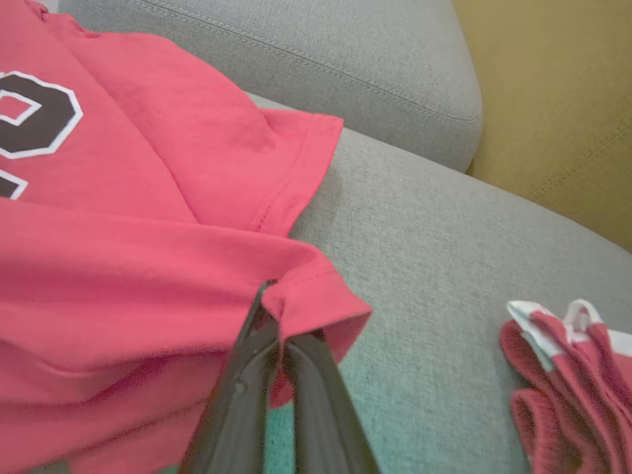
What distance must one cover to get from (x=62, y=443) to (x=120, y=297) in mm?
46

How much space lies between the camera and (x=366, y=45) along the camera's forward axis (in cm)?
39.9

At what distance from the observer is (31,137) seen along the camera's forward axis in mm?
123

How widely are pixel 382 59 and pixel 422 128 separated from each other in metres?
0.093

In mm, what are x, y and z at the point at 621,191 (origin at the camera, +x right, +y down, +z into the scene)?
(338, -49, 392)

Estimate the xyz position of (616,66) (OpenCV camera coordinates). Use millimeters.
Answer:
(304, -173, 361)

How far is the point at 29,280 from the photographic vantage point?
87mm

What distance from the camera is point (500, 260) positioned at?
8.67 inches

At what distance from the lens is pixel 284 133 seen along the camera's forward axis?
0.586ft

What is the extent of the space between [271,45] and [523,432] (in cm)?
39.6

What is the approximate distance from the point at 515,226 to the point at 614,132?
0.695 ft

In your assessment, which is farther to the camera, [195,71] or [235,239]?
[195,71]

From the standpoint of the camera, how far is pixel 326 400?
0.200 ft

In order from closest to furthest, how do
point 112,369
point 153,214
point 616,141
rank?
point 112,369, point 153,214, point 616,141

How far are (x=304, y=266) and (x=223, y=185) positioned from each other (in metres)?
0.056

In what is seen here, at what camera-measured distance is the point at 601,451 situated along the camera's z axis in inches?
4.61

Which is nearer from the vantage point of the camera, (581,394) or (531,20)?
(581,394)

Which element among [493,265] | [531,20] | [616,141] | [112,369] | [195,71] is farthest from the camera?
[531,20]

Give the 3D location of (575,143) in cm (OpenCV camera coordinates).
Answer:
(28.5, -10.3, 39.2)

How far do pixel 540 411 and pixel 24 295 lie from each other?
0.199m

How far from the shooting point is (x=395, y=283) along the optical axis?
0.562 ft

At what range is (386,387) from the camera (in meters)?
0.136

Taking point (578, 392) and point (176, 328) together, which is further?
point (578, 392)
